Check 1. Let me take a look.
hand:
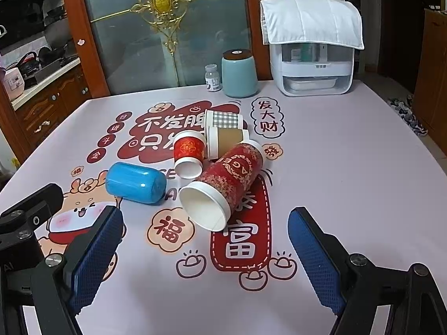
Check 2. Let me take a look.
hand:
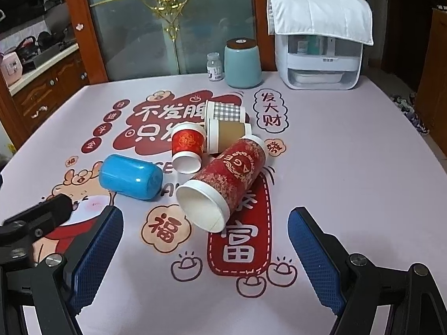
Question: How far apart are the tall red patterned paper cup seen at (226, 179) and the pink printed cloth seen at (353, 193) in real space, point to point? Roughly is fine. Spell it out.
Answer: Twenty-four centimetres.

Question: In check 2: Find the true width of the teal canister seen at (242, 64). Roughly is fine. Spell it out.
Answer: Eleven centimetres.

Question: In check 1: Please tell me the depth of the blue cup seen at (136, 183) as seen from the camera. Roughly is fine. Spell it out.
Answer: Forty-two centimetres.

